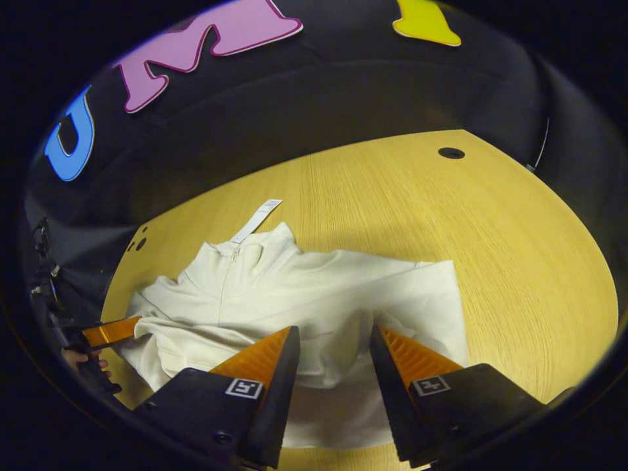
I need to know which is nearer the camera, point (297, 349) or the sweatshirt at pixel (317, 295). -> Point (297, 349)
Estimate depth: point (415, 236). -> Approximately 0.240 meters
How far is the sweatshirt at pixel (317, 295) located from point (260, 345)? -> Approximately 0.101 meters
Find the distance between point (316, 114) and the camera. -> Approximately 0.377 meters
